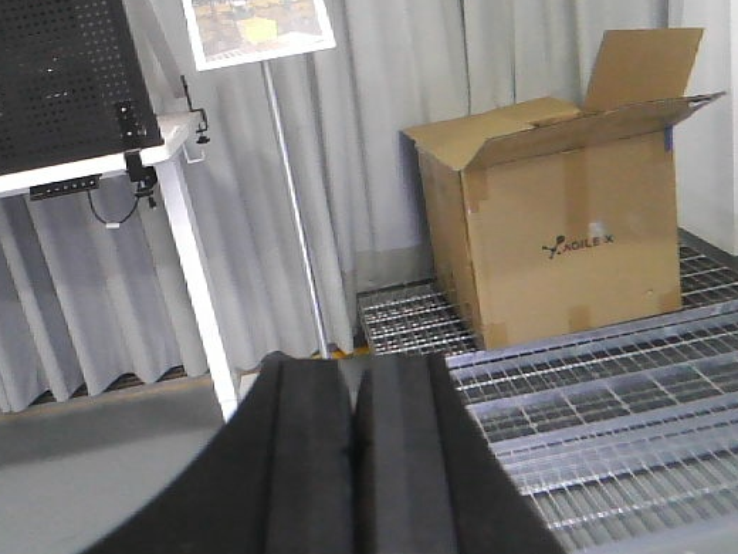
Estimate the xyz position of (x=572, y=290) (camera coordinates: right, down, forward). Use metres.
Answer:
(0.474, 0.030, 1.654)

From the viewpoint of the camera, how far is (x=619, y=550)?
1.373 meters

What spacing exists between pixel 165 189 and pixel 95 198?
540 millimetres

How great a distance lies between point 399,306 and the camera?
2.065 m

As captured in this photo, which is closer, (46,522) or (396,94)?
(46,522)

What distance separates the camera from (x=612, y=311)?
1.689m

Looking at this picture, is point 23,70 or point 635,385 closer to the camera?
point 23,70

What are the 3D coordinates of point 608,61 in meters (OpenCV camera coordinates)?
(0.643, -0.579, 1.872)

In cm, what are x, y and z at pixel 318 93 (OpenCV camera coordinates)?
(-14.6, -53.8, 201.4)

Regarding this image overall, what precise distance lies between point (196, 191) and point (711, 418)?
142.1cm

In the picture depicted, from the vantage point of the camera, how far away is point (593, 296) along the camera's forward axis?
1.667 m

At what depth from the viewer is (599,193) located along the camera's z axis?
5.209ft

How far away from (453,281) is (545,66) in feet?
2.583

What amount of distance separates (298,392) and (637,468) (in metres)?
1.581

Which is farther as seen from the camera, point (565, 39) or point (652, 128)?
point (565, 39)

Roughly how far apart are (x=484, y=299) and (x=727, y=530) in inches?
25.10

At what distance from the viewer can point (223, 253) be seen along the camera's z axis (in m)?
2.080

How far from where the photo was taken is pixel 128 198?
1981mm

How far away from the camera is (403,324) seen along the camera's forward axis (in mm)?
1941

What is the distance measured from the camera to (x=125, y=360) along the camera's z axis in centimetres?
221.7

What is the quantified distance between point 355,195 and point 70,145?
3.360 ft

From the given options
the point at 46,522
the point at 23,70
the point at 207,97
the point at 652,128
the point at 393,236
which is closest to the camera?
the point at 23,70

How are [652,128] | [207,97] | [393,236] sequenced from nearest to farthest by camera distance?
[652,128]
[207,97]
[393,236]
